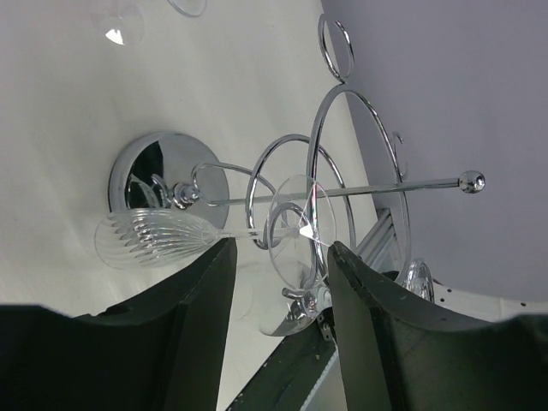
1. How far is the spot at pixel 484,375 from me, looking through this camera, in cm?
3.9cm
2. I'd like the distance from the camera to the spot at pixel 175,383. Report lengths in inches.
2.8in
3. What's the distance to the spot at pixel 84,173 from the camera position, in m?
0.313m
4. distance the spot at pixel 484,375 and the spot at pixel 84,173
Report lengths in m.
0.347m
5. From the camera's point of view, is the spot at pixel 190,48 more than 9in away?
Yes
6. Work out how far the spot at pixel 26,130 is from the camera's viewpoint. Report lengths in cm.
28.0cm
